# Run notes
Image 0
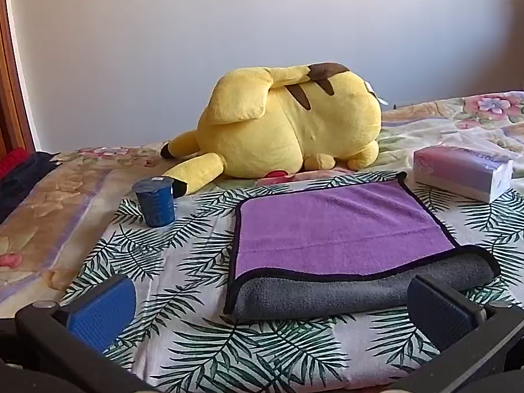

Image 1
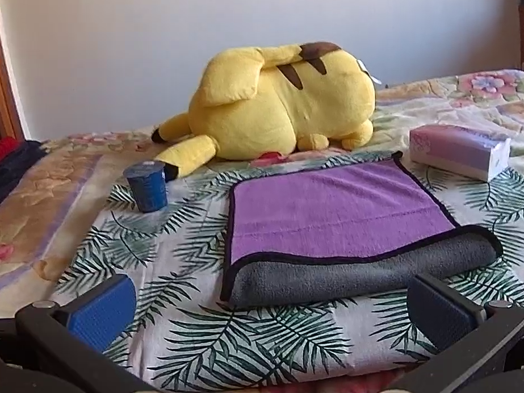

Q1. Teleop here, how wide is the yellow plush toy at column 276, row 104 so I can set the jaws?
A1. 0.212m

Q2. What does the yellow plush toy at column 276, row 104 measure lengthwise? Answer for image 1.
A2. 0.376m

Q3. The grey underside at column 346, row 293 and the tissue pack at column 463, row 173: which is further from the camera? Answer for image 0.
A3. the tissue pack

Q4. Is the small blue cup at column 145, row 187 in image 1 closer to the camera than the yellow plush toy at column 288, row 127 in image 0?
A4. yes

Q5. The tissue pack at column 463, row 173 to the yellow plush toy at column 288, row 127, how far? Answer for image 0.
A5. 0.362m

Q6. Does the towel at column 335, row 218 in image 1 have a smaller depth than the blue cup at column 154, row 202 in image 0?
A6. yes

